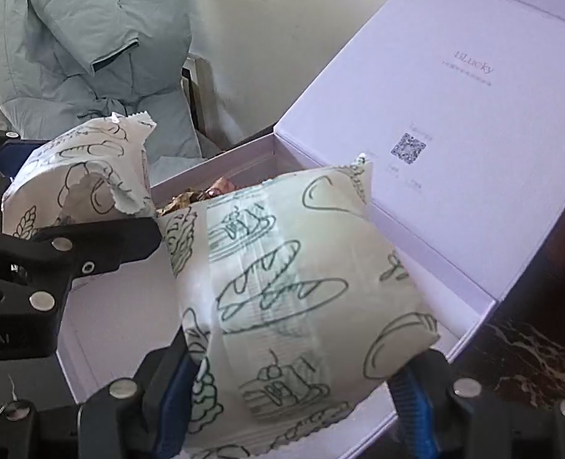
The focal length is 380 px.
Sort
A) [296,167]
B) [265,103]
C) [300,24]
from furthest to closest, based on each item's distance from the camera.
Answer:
[265,103], [300,24], [296,167]

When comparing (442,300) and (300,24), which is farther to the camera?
(300,24)

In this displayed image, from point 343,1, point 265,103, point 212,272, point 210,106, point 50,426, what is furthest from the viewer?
point 210,106

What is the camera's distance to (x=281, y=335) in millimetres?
83

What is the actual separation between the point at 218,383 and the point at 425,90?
25.3 cm

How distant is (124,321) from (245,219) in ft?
0.649

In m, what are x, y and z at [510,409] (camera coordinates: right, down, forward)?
(0.049, 0.040, 0.065)

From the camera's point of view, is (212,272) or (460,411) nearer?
(460,411)

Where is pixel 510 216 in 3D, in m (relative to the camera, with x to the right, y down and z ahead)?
(0.141, -0.007, 0.204)

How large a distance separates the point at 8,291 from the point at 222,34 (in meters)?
0.765

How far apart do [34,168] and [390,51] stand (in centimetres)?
27.5

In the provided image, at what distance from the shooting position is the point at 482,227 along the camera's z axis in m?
0.212

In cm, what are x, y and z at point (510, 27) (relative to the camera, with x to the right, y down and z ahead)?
(18.3, -16.1, 23.1)

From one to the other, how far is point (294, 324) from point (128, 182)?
0.256 ft

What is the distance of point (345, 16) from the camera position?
0.491 metres

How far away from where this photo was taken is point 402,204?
0.798ft

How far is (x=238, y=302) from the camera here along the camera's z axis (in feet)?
0.286

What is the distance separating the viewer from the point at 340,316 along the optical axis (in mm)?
83

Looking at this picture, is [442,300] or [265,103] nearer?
[442,300]

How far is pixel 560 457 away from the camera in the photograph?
1.93 inches

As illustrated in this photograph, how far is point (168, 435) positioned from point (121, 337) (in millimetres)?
201

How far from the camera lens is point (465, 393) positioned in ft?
0.239

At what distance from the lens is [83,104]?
2.092ft
